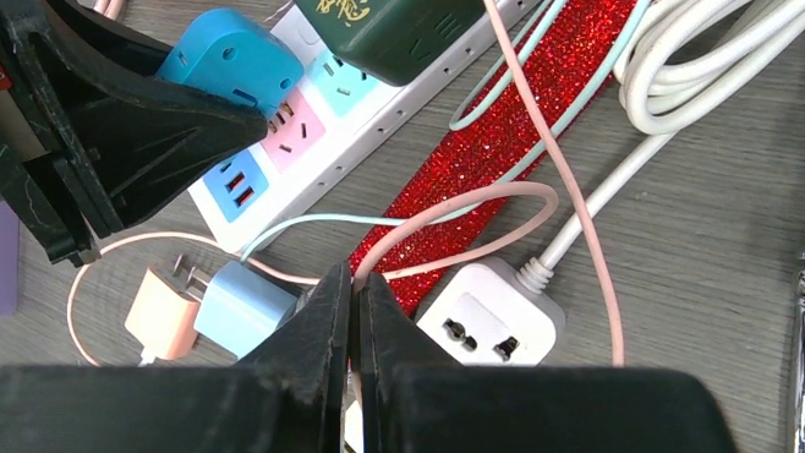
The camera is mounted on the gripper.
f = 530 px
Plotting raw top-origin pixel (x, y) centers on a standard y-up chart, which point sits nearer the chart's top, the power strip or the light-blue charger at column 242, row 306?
the light-blue charger

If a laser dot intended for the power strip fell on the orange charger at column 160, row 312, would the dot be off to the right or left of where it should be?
left

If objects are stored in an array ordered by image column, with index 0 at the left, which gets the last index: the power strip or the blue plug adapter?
the power strip

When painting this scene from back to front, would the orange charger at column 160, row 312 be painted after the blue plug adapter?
no

